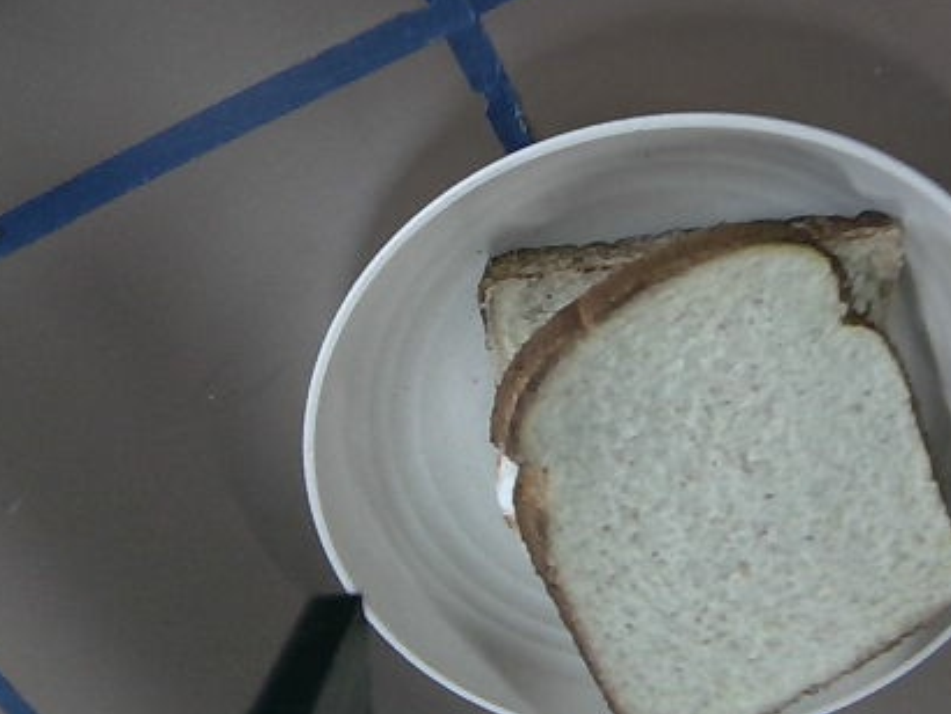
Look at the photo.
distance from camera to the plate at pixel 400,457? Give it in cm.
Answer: 30.8 centimetres
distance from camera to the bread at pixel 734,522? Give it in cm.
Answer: 27.2 centimetres
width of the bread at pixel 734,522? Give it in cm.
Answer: 10.2 centimetres
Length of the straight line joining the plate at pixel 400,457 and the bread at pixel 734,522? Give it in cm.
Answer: 9.8 centimetres
